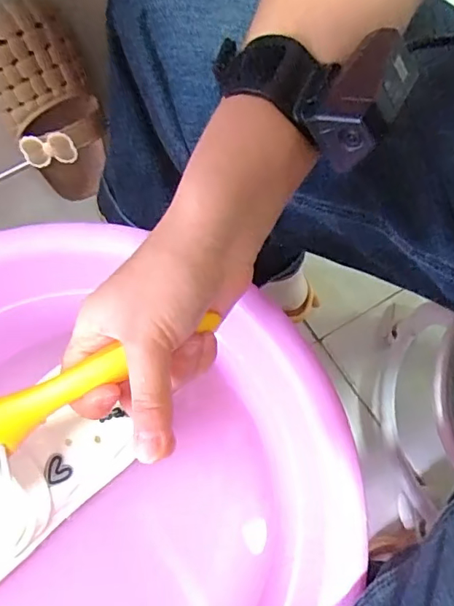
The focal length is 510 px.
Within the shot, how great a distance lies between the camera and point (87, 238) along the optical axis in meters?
0.399

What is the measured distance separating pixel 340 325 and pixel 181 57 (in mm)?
460

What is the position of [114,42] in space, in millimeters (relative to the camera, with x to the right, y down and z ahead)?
(-81, -187, 371)

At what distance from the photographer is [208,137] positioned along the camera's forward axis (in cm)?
25.6

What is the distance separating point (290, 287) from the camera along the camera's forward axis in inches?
26.32

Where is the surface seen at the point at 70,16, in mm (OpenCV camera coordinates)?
(-144, -263, 473)

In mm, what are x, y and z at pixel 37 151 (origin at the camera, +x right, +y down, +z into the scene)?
(-175, -140, 473)

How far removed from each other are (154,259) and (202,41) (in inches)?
6.97

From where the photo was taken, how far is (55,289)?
0.440 meters

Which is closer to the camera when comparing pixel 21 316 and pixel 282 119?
pixel 282 119

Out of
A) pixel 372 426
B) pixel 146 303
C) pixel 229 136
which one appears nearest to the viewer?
pixel 146 303

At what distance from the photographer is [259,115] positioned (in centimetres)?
25.5

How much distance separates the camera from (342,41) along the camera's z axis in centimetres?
27.7

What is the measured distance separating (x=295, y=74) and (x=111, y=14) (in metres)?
0.168

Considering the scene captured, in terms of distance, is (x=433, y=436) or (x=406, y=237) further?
(x=433, y=436)

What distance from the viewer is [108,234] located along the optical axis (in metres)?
0.402

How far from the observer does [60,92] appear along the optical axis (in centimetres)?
44.5

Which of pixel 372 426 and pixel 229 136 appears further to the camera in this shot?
pixel 372 426

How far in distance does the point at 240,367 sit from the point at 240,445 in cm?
10.9

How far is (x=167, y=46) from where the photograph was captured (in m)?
0.337

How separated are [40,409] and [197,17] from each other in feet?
0.822

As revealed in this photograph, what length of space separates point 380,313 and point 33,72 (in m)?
0.507

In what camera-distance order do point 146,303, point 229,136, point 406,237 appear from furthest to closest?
point 406,237 > point 229,136 > point 146,303
